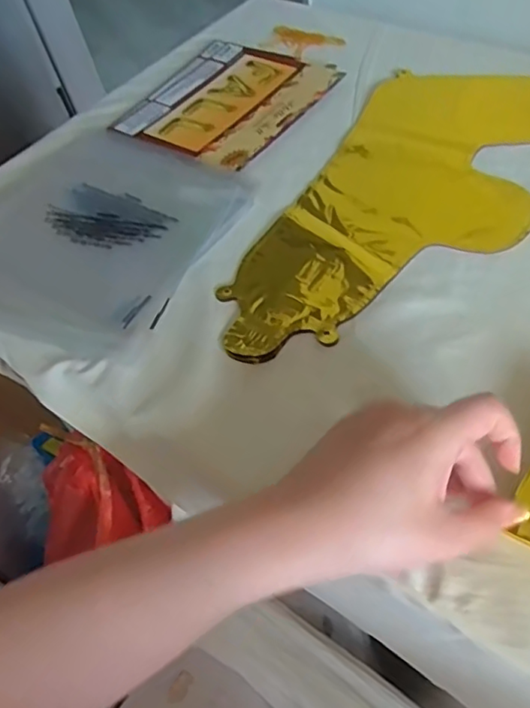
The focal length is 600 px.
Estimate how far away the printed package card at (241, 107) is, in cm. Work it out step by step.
Edge pixels: (111, 128), (343, 42)
Actual size ≈ 26.0 cm
Size in the image = √((343 − 111)² + (128 − 42)²) = 247 px
Depth = focal length × actual size ÷ size in the image = 600 × 26.0 ÷ 247 = 63.2 cm
